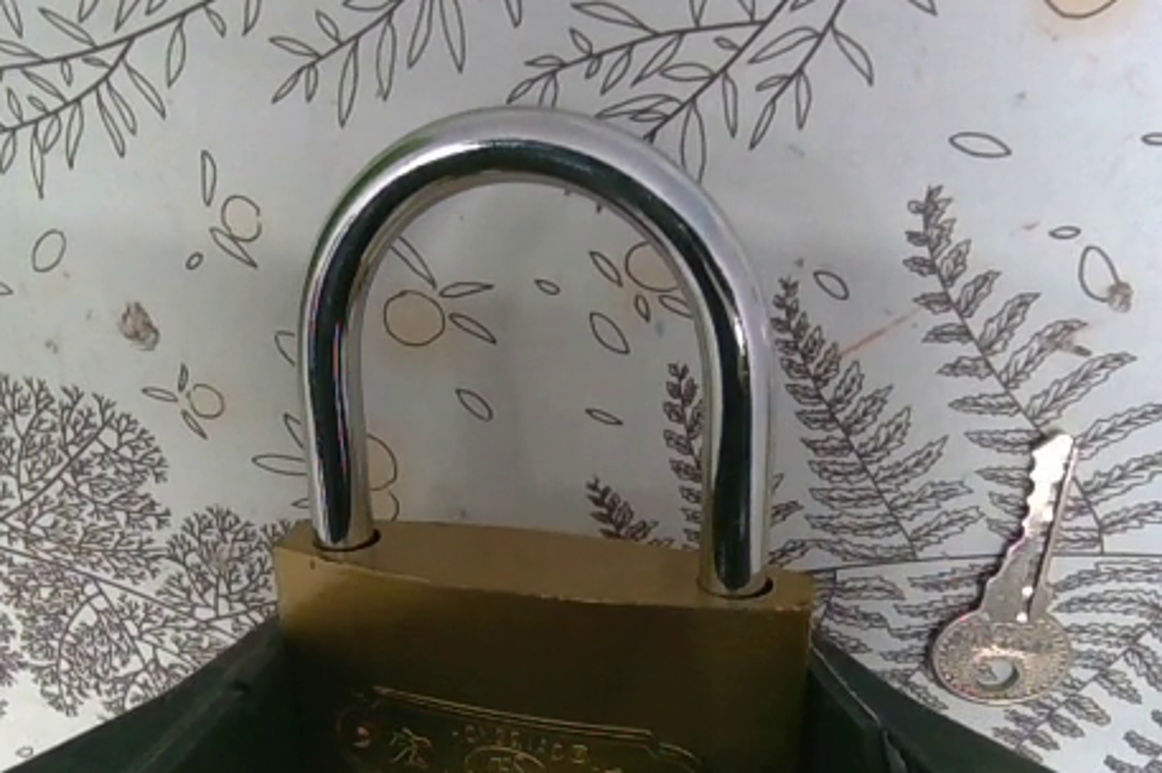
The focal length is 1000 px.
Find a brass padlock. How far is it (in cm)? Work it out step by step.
Position in the image: (540, 743)
Edges: (311, 503), (767, 542)
Size in pixels = sqrt((767 - 311)**2 + (542 - 503)**2) = 458 px
Real size ~ 5.7 cm
Depth = focal length * real size / size in pixels = 1000 * 5.7 / 458 = 12.4 cm
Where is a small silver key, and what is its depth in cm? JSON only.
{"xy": [1003, 629], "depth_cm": 14.5}
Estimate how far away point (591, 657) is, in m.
0.116
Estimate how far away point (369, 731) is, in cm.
12.9
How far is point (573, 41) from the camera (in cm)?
11.8
